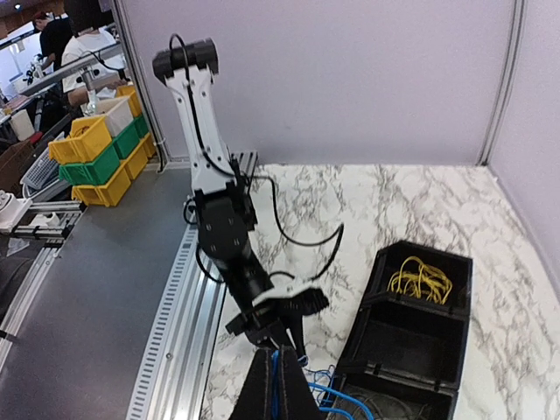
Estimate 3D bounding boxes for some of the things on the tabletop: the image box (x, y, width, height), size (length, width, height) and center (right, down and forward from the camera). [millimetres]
- black compartment box: [339, 298, 129, 91]; [178, 117, 80]; [191, 211, 403] mm

